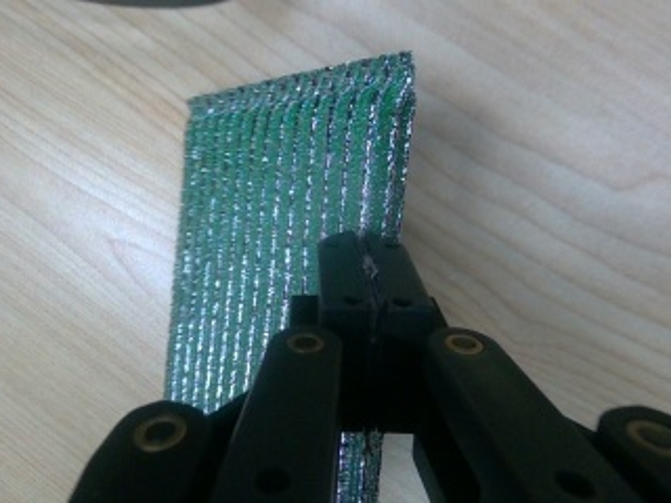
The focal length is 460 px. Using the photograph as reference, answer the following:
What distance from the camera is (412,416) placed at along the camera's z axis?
0.081 m

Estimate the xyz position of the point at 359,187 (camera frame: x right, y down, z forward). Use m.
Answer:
(0.006, -0.017, 0.118)

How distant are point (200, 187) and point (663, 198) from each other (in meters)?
0.158

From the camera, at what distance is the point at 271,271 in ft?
0.452

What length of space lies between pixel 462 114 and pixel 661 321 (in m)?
0.098

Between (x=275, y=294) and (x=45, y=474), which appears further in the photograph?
(x=45, y=474)

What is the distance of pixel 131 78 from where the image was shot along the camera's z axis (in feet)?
0.559

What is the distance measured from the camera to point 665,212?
15.9 cm

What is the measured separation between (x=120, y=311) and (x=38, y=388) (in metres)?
0.048

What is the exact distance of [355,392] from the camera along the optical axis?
0.081m

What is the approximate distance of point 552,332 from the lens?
0.162m

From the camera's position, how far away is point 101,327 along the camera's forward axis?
6.82 inches

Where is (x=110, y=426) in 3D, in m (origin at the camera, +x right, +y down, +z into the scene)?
(-0.089, 0.069, 0.174)

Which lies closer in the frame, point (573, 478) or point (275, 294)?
point (573, 478)

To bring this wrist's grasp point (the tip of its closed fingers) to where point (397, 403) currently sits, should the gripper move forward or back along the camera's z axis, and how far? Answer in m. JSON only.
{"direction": "back", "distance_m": 0.031}

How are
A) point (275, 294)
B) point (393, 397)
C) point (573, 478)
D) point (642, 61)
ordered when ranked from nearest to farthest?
point (573, 478)
point (393, 397)
point (275, 294)
point (642, 61)

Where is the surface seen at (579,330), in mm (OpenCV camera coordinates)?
(84, 27, 162)

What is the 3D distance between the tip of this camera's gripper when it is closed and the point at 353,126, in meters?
0.039

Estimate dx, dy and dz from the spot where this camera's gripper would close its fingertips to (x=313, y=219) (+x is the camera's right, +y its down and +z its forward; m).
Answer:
(-0.009, -0.016, 0.016)

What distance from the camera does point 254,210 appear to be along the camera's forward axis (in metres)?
0.141

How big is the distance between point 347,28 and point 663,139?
0.115 m

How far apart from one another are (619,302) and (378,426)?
0.393 feet

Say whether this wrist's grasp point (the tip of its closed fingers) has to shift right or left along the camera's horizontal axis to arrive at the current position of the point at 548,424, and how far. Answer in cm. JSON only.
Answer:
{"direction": "right", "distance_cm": 2.3}

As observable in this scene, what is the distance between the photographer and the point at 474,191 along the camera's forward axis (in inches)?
6.41

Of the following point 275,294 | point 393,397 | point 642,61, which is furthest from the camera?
point 642,61

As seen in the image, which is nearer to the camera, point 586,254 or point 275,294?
point 275,294

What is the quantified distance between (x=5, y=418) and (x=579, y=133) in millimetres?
244
